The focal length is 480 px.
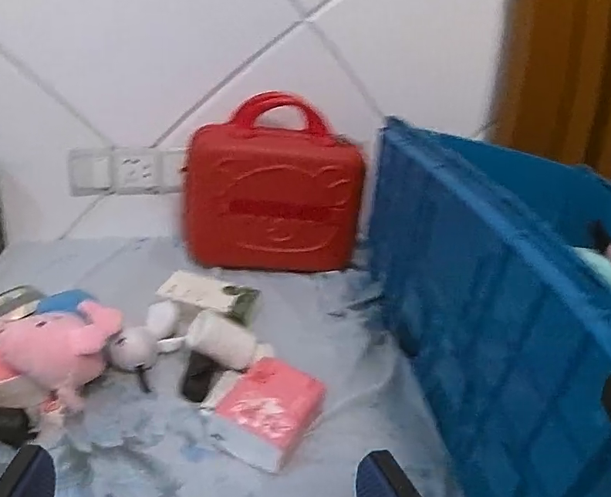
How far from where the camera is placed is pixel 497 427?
0.395 metres

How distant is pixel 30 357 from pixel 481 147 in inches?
28.54

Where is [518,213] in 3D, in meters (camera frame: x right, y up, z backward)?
(0.197, 0.038, -0.413)

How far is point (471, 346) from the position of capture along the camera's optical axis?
0.452 meters

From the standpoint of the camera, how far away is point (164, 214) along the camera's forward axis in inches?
35.85

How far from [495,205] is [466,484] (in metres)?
0.288

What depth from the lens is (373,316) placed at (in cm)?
77.2

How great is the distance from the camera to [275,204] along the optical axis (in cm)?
79.1

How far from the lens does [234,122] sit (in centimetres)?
78.5

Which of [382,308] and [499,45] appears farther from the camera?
[499,45]

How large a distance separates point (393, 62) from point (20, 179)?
76.4cm

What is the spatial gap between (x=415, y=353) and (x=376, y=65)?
590mm

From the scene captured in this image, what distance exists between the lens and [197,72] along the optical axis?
81.6 centimetres

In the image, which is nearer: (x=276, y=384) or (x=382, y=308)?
(x=276, y=384)

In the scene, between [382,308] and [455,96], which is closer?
[382,308]

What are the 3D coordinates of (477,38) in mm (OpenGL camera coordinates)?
(402, 475, -960)

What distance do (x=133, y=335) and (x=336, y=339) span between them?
30.8 centimetres

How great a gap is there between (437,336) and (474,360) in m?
0.094

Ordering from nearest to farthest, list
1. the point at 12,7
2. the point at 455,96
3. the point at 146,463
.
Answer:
the point at 146,463 < the point at 12,7 < the point at 455,96

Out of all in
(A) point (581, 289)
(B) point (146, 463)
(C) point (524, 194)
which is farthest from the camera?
(C) point (524, 194)

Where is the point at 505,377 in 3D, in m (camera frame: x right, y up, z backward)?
(0.180, -0.104, -0.386)

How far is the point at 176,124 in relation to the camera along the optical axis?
844mm

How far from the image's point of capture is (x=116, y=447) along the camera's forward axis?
452 mm
